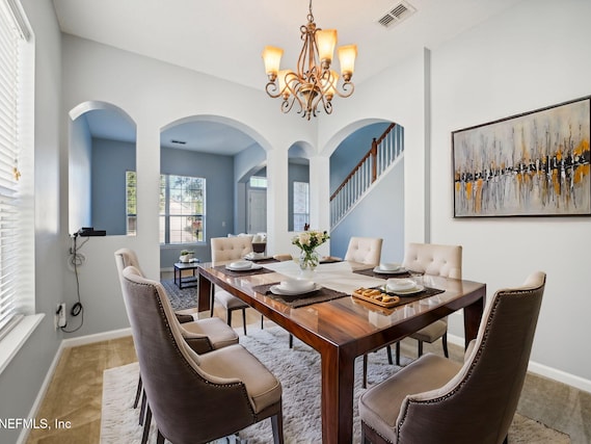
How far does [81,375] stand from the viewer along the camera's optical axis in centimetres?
217

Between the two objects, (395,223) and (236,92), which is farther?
(395,223)

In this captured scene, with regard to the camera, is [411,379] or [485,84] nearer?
[411,379]

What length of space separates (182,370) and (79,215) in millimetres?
4173

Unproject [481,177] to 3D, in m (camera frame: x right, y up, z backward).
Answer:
(1.67, 0.40, -2.63)

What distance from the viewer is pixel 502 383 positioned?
91 centimetres

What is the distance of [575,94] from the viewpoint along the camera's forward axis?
2126 millimetres

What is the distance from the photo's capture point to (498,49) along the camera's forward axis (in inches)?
100

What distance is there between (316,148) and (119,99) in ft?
8.73

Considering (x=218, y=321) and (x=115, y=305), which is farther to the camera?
(x=115, y=305)

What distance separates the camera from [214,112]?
352cm

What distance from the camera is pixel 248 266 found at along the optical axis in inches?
85.8

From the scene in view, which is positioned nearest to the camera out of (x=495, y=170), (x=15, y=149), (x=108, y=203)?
(x=15, y=149)

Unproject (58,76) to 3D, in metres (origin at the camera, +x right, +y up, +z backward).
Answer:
(-2.09, 1.28, -2.47)

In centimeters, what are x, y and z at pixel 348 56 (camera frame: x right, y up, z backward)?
(38, 119, -207)

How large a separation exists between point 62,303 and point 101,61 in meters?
2.36

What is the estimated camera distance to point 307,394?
1944 millimetres

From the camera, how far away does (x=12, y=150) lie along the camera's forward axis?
1.68 metres

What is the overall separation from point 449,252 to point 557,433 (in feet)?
3.73

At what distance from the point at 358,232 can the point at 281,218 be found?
1978 millimetres

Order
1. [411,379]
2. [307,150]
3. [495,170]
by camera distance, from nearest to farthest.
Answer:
1. [411,379]
2. [495,170]
3. [307,150]

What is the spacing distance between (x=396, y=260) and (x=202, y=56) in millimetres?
3868

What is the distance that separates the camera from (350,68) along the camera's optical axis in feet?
6.85
